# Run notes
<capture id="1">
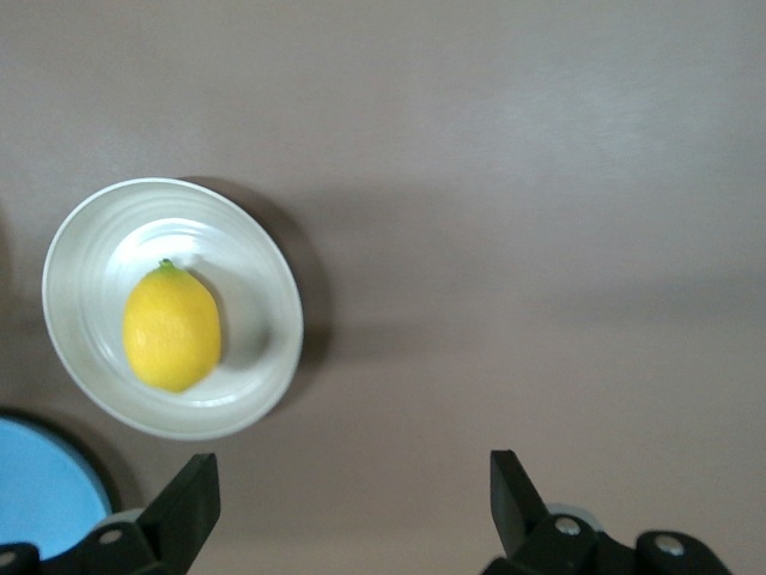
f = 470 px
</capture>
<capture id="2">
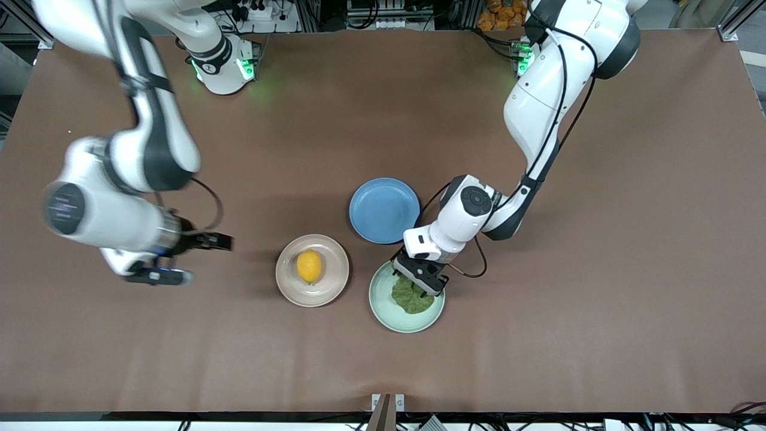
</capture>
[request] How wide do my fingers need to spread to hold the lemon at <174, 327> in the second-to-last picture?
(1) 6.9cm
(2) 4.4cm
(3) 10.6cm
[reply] 1
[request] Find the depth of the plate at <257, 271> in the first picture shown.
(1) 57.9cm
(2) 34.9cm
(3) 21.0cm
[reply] 2
